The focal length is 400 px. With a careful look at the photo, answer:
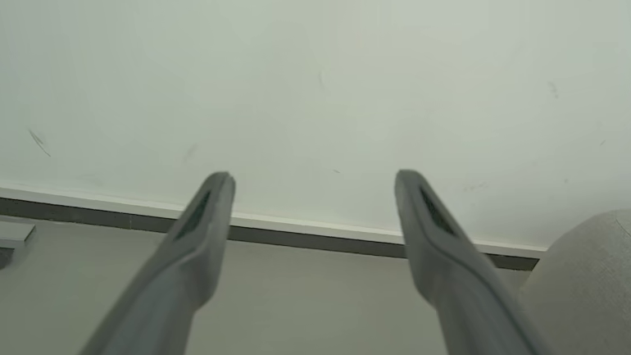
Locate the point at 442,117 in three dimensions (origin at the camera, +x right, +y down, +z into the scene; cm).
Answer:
(23.3, -11.0, 73.0)

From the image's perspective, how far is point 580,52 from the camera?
0.685 meters

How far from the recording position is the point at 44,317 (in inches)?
23.92

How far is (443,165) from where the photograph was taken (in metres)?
0.786

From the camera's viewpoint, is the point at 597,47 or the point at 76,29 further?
the point at 597,47

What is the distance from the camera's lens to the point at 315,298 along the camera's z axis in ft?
2.509

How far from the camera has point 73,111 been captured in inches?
26.00

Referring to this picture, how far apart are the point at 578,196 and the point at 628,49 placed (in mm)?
317

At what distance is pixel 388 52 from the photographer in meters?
0.656

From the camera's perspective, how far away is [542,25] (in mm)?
654

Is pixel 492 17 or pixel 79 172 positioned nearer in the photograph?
pixel 492 17

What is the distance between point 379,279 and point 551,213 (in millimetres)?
404

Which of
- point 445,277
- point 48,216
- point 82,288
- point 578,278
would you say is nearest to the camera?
point 445,277

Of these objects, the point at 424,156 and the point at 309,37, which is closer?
the point at 309,37

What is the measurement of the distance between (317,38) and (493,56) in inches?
12.01

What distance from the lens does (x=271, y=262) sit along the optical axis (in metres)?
0.815

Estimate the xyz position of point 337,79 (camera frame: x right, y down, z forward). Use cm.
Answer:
(3.7, -16.6, 67.3)

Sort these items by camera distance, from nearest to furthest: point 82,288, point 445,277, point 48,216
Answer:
point 445,277 → point 82,288 → point 48,216

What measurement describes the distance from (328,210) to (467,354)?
755 mm

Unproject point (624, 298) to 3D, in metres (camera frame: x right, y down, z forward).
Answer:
(0.398, 0.156, 0.520)

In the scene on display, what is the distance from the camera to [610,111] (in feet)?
2.474

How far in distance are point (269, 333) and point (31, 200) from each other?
502 millimetres

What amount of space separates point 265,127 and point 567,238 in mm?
525
